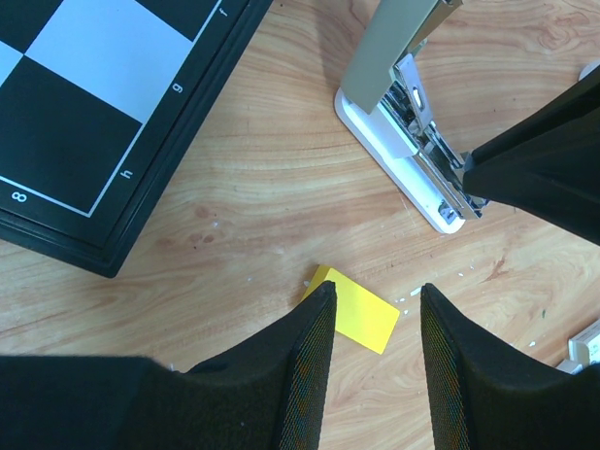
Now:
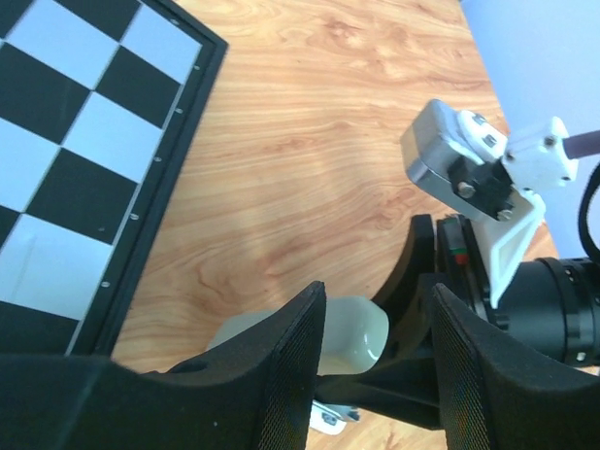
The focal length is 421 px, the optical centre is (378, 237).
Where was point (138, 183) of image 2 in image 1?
out of view
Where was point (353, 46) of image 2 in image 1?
out of view
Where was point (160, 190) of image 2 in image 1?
out of view
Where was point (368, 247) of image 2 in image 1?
[525, 58]
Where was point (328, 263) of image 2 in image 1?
[480, 55]
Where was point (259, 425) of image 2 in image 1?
on the gripper
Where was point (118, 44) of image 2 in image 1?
out of view
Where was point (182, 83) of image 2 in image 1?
out of view
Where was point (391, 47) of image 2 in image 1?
out of view
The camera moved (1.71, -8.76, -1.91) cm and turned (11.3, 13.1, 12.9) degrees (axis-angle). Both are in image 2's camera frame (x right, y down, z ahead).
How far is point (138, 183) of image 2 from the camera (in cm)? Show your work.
Same point in image 1: out of view, so can't triangulate
Depth ≈ 20.9 cm
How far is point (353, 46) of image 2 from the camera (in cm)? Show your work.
Same point in image 1: out of view, so can't triangulate
Depth ≈ 42.4 cm
